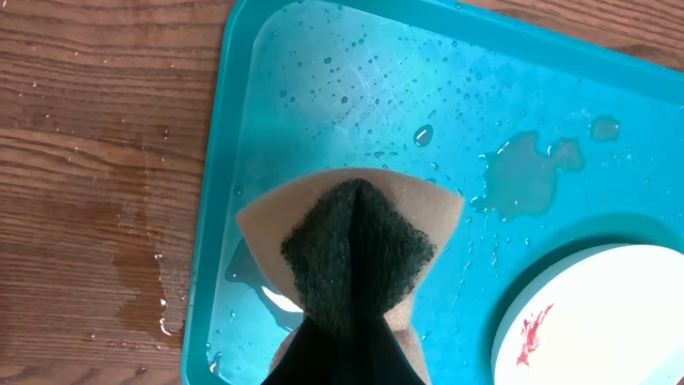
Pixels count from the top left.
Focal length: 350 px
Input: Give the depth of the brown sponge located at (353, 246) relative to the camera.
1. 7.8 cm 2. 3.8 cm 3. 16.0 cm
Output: 1.
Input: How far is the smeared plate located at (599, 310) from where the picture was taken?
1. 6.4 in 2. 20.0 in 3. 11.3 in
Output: 3.
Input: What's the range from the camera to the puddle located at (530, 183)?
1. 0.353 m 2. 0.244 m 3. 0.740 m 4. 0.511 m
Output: 2.
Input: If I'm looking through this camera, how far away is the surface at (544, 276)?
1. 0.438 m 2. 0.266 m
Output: 2.
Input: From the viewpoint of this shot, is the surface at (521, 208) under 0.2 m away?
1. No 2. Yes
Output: 1.
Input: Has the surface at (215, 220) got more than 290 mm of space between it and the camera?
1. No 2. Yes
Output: 1.
